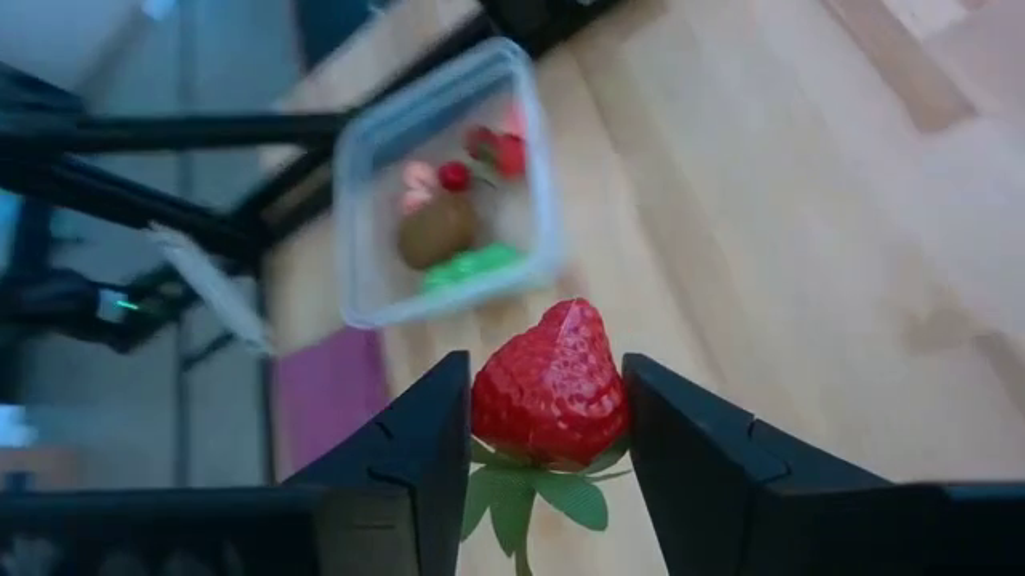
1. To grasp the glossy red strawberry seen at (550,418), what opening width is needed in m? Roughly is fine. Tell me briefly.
I'd say 0.03 metres.
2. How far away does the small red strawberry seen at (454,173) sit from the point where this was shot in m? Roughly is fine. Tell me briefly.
Approximately 0.41 metres.
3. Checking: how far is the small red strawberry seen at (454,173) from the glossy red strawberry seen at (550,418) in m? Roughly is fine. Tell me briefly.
Looks like 0.34 metres.
